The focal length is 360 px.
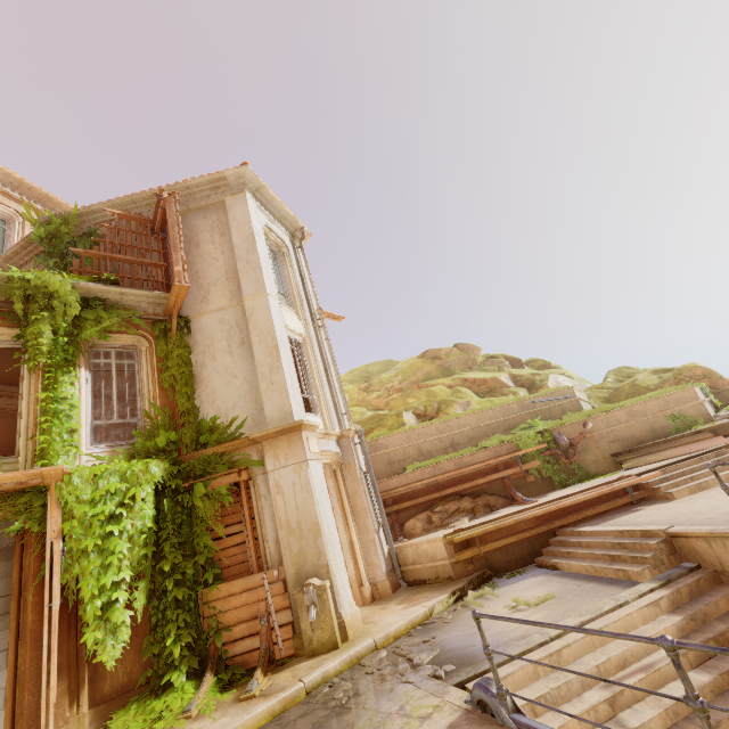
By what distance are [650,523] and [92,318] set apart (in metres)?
13.4

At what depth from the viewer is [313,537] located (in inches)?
310

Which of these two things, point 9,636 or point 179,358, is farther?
point 179,358

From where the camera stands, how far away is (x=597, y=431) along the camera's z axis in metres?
13.0

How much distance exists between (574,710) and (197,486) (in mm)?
7578

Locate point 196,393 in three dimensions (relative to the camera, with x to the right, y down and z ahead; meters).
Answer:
(-4.37, 0.76, 9.48)

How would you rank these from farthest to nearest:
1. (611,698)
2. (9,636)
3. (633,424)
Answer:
(633,424) > (9,636) > (611,698)

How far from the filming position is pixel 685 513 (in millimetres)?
7566

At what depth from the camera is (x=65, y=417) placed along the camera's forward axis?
781 centimetres

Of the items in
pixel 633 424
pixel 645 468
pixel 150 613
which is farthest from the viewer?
pixel 633 424

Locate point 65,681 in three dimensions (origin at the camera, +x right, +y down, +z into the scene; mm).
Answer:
(-5101, 5412, 6219)

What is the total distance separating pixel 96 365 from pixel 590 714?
13.5 metres

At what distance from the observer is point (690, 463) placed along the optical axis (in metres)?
10.2

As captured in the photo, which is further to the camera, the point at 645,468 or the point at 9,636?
the point at 645,468

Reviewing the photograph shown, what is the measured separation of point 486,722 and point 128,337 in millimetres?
10390

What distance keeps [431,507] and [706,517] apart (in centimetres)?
725

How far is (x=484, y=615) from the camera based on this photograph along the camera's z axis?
406 cm

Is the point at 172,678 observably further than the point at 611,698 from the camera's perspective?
Yes

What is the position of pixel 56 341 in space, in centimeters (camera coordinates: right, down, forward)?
(-705, -53, 834)

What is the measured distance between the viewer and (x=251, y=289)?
10312 millimetres

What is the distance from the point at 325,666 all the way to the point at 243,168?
1275 centimetres

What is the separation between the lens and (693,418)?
1298cm

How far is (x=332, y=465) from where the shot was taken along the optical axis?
10.7 m
